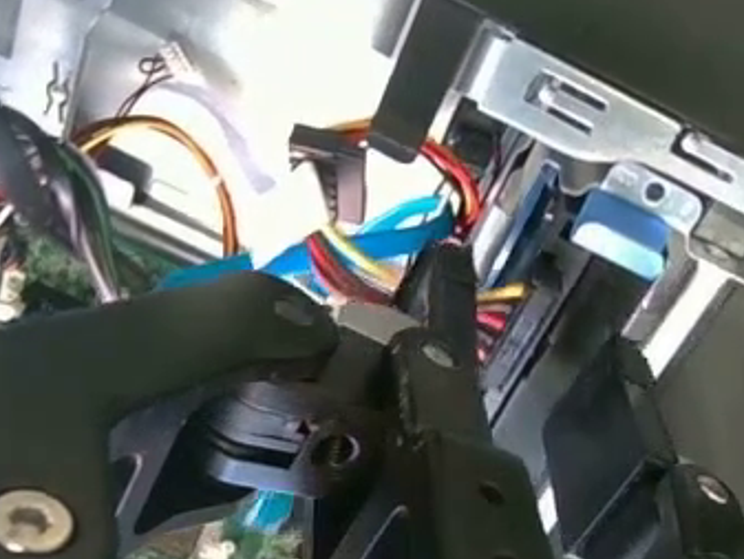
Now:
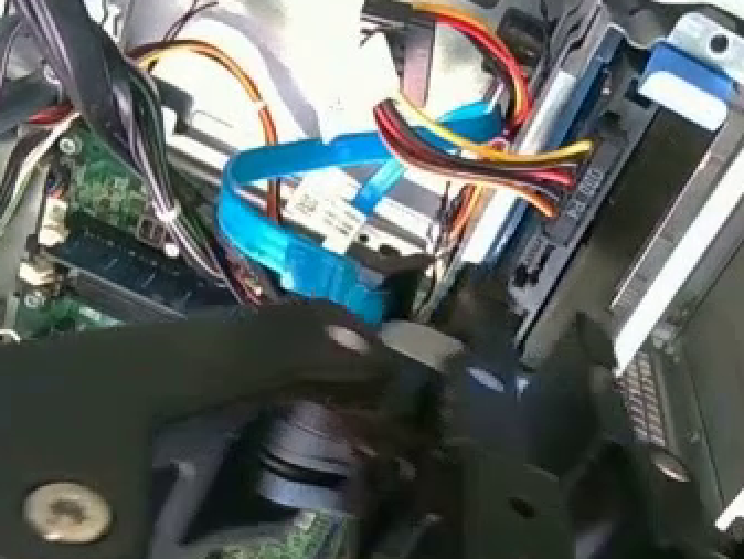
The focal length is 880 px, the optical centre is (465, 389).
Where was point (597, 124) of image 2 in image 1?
[531, 267]
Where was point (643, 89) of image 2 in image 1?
[576, 237]
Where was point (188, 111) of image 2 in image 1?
[147, 181]
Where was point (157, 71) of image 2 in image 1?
[113, 145]
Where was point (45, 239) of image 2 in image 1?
[0, 315]
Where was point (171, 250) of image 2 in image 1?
hidden
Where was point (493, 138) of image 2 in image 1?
[443, 239]
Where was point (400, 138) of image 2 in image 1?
[332, 271]
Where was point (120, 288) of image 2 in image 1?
hidden
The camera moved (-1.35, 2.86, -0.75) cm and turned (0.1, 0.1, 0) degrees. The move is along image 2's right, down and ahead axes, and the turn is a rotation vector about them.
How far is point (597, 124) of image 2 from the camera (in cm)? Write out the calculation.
Same point in image 1: (531, 267)
Lens distortion: small
Without the rotation = (531, 267) rotated by (-0.1, -0.1, 0) degrees = (529, 269)
Shift in y = 269 - 124 = 145 px
Pixels from centre = 269 - 389 = -120 px
Depth = (focal length * move down - pixels from centre * move ahead) / shift = (880 * 2.86 - (-120) * (-0.75)) / 145 = (2516.8 - 90) / 145 = 2426.8 / 145 = 16.7 cm
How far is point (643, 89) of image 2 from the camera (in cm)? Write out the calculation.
Same point in image 1: (576, 237)
Lens distortion: small
Without the rotation = (576, 237) rotated by (-0.1, -0.1, 0) degrees = (574, 239)
Shift in y = 239 - 89 = 150 px
Pixels from centre = 239 - 389 = -150 px
Depth = (focal length * move down - pixels from centre * move ahead) / shift = (880 * 2.86 - (-150) * (-0.75)) / 150 = (2516.8 - 112.5) / 150 = 2404.3 / 150 = 16.0 cm
